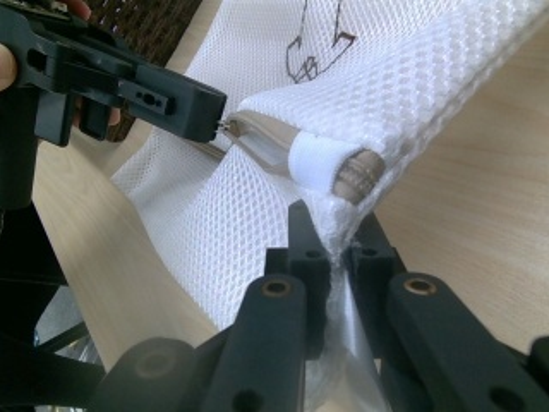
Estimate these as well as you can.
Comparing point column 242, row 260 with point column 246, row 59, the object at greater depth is point column 246, row 59.
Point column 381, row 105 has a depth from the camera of 4.7in.
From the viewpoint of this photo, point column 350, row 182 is 4.1in away.
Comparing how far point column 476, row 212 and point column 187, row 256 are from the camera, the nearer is point column 476, row 212.
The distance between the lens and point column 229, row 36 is 11.9in.
